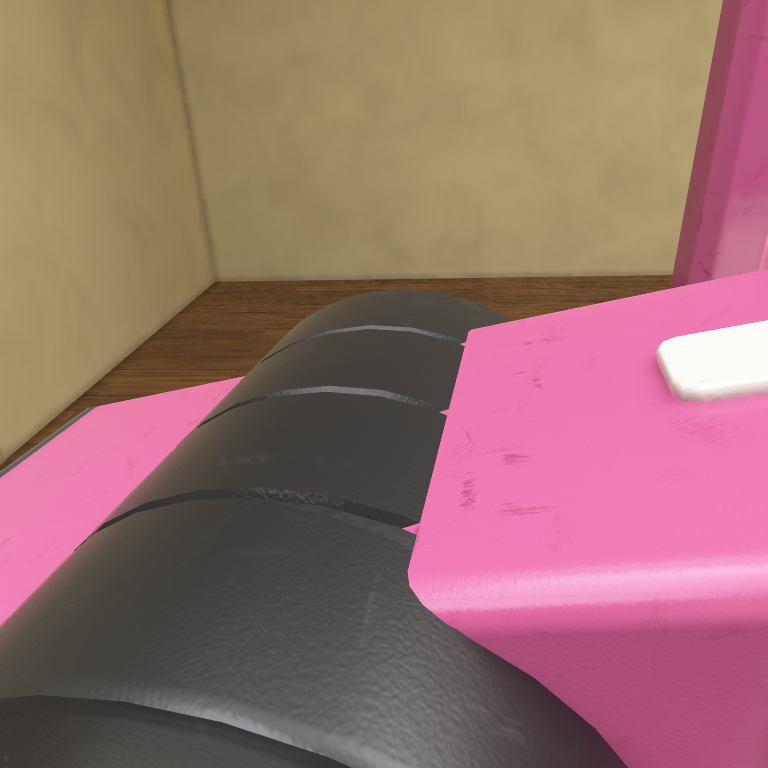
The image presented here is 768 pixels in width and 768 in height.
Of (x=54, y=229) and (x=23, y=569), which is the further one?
(x=54, y=229)

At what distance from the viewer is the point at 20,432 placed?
200.4 centimetres

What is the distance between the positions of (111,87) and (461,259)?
6.496 feet

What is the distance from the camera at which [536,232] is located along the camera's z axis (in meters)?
3.40

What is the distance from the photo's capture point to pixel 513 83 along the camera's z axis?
3.07 metres

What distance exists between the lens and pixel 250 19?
304.8 cm

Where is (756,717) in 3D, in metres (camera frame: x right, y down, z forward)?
(0.044, 0.040, 0.070)

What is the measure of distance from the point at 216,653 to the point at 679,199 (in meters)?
3.74

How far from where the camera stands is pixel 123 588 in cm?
7.7

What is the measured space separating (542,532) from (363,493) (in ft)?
0.09

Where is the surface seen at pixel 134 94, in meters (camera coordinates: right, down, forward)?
(-1.162, -1.348, 2.738)

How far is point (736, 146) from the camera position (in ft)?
1.04

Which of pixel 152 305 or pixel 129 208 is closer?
pixel 129 208

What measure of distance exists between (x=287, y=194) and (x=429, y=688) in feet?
11.80

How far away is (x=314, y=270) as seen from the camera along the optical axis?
3.62 metres

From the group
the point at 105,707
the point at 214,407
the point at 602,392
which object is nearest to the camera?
the point at 105,707

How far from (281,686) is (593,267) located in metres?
3.69

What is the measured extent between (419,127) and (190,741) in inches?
136.41

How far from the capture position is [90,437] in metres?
0.17

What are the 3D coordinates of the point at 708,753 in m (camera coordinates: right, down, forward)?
(0.041, 0.047, 0.074)

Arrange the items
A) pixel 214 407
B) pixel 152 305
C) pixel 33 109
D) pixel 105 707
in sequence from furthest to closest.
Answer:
pixel 152 305
pixel 33 109
pixel 214 407
pixel 105 707

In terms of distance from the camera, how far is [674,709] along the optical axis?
7.2 cm
